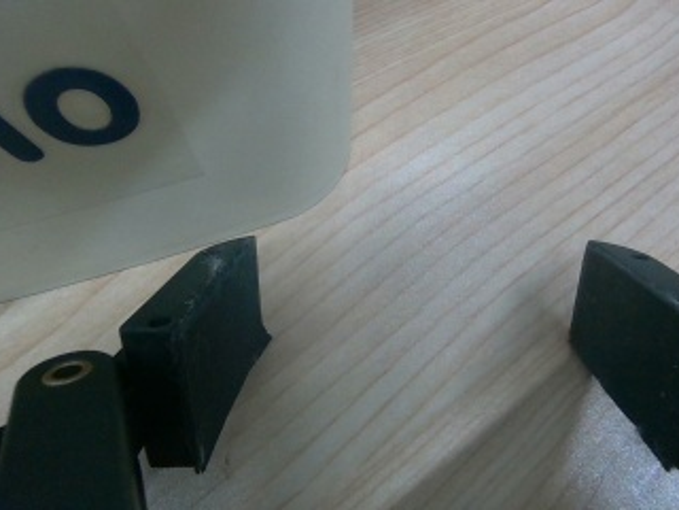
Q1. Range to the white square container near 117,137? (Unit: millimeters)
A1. 79 millimeters

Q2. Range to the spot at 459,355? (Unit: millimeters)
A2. 99 millimeters

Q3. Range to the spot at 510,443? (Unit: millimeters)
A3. 90 millimeters

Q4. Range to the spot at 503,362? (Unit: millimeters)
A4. 98 millimeters

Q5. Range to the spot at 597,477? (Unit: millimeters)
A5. 86 millimeters

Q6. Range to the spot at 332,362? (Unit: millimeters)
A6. 101 millimeters

